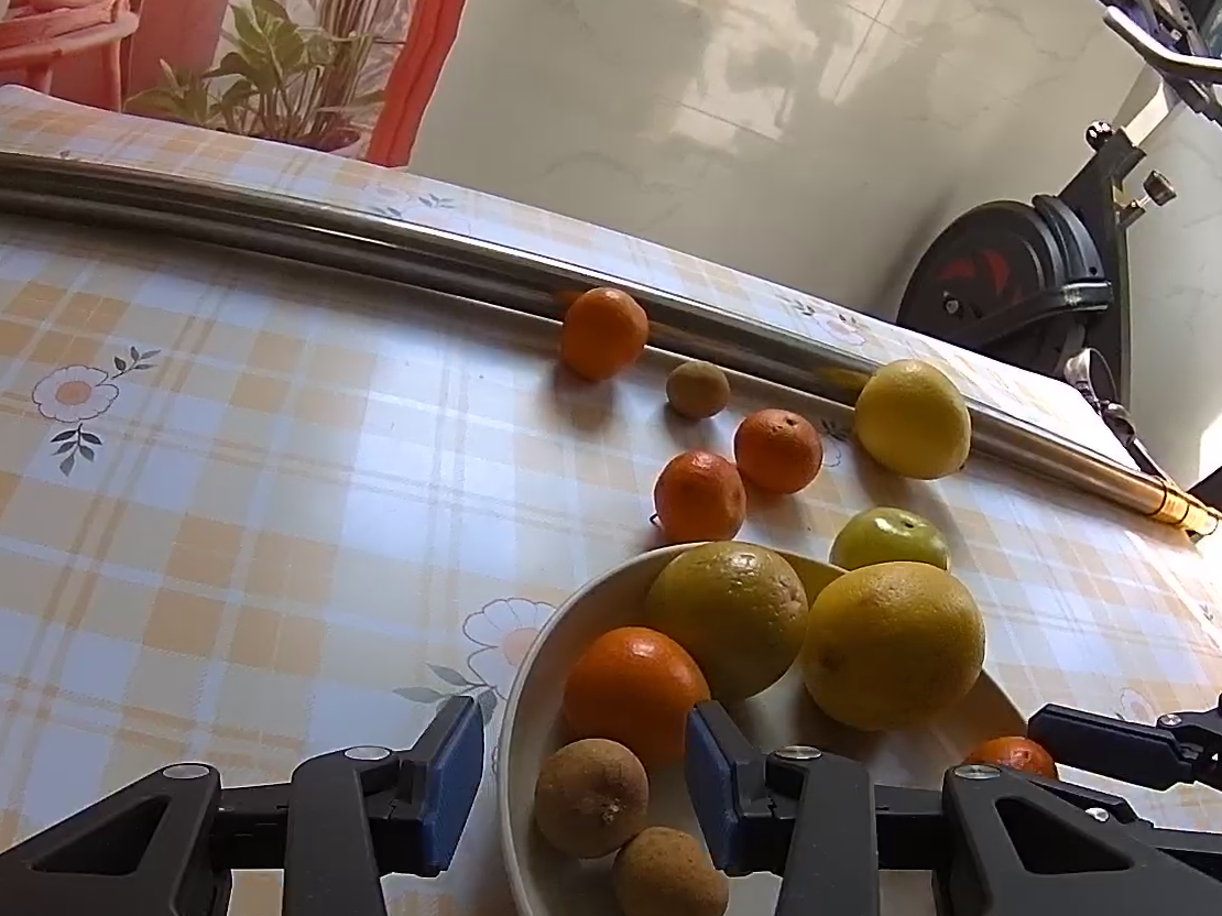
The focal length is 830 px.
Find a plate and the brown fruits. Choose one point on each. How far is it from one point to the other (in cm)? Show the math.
Plate: at (519, 748), depth: about 18.9 cm
Brown fruits: at (592, 797), depth: about 18.1 cm
Offset in the image plane: about 2.0 cm
Depth offset = 18.9 - 18.1 = 0.8 cm
Distance = sqrt(offset in the image plane^2 + depth offset^2) = sqrt(2.0^2 + 0.8^2) = 2.2 cm
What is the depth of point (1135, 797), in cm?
28.9
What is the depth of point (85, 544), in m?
0.207
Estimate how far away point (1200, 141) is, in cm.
108.8
